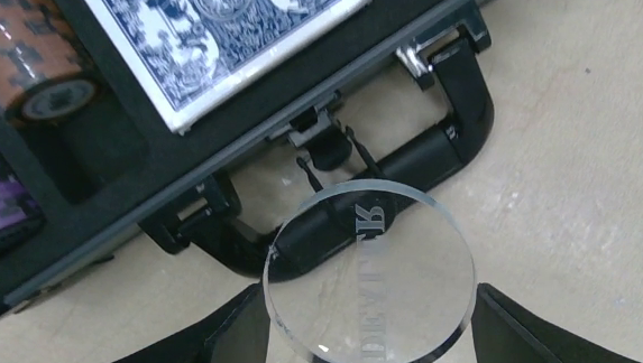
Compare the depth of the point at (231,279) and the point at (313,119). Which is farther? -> The point at (231,279)
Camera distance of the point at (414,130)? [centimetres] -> 23.1 centimeters
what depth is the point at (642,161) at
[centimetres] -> 21.7 centimeters
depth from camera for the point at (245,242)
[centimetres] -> 21.6 centimeters
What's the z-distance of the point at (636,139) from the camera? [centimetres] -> 21.7 centimeters
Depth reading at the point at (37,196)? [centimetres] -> 20.6 centimeters
